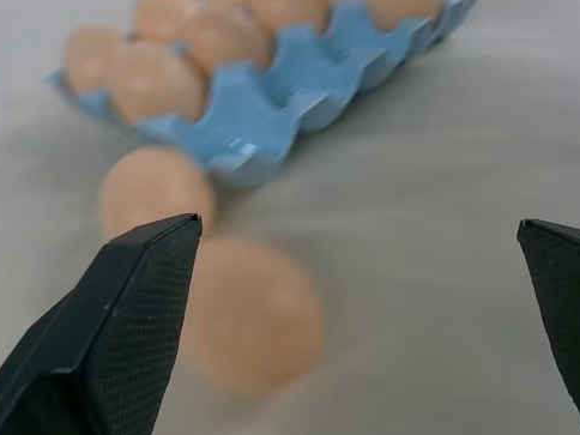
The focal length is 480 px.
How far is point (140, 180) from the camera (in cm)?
16.3
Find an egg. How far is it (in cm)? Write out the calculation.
Location: (92, 44)
Edges: (71, 90), (103, 25)
Span in pixels = √((103 − 71)² + (90 − 25)²) = 72 px
Physical span ≈ 3.8 cm
Distance from the camera = focal length × physical span ÷ span in pixels = 480 × 3.8 ÷ 72 = 25.3 cm
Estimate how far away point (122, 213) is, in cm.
16.3
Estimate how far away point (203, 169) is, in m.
0.18
